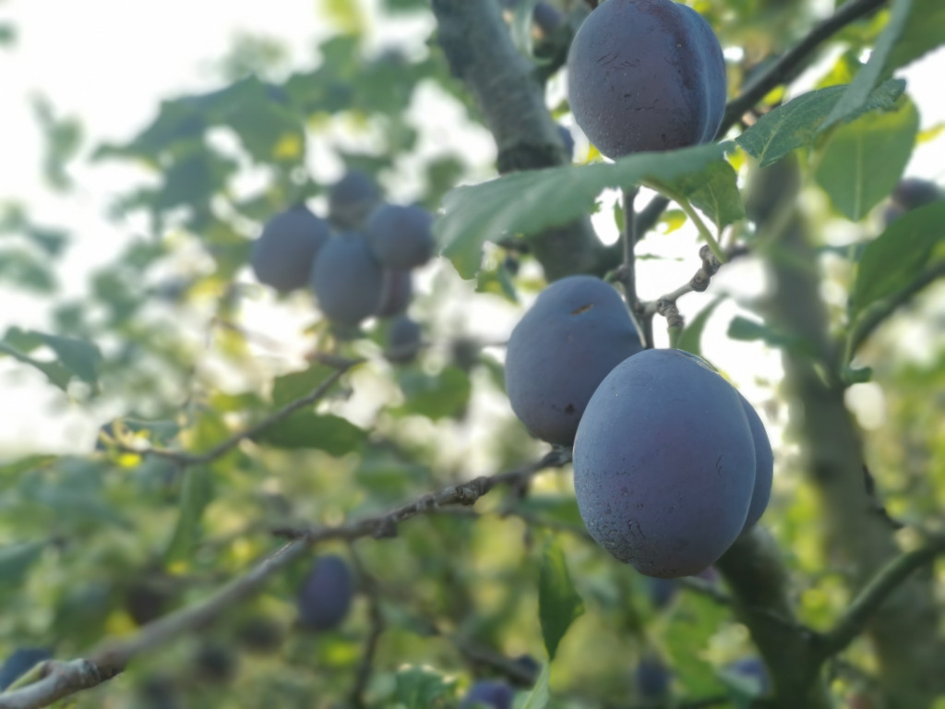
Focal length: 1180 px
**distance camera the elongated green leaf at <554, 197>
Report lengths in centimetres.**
23.1 centimeters.

